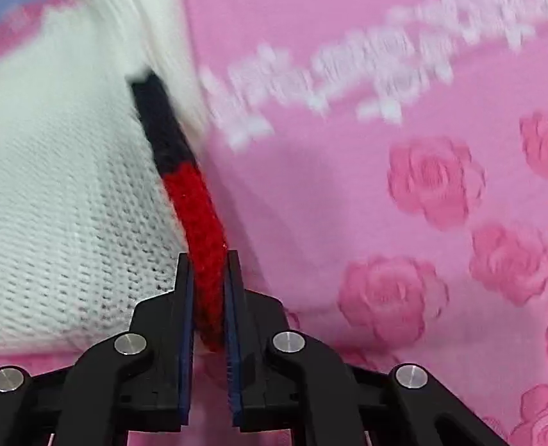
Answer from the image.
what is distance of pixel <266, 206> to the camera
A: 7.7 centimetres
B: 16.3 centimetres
B
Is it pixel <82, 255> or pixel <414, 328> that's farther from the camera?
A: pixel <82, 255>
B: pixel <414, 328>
A
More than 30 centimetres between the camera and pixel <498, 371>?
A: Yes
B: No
B
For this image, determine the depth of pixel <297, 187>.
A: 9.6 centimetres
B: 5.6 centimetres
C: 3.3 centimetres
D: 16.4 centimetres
D
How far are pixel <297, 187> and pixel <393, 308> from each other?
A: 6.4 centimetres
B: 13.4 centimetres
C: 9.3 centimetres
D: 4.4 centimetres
A
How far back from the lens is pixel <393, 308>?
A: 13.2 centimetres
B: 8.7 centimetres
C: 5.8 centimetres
A
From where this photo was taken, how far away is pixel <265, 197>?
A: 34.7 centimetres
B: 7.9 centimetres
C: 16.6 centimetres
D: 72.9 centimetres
C
